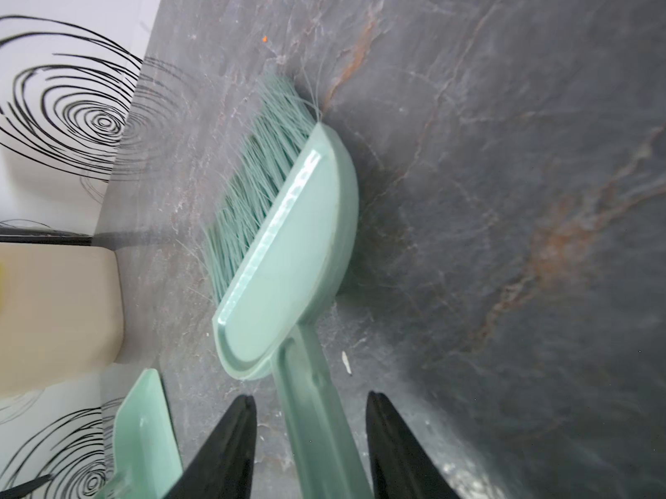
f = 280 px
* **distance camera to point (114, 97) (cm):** 42
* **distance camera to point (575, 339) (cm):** 8
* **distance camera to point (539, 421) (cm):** 8
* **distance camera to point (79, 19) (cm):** 32
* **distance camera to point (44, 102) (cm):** 39
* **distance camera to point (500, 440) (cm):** 9
